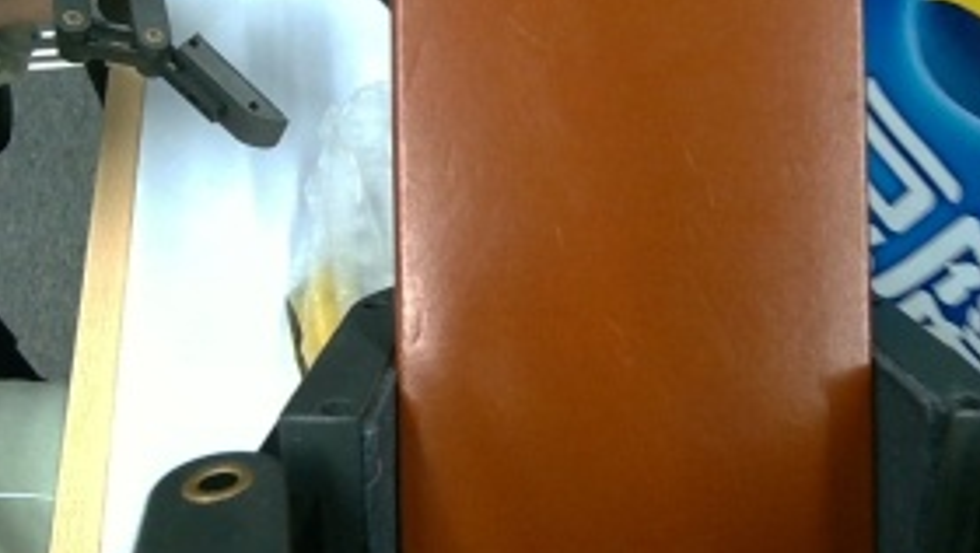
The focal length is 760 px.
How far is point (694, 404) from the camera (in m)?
0.078
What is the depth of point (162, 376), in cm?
30.7
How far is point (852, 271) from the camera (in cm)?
7.8
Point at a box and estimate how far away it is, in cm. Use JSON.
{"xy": [631, 215], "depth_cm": 7.8}
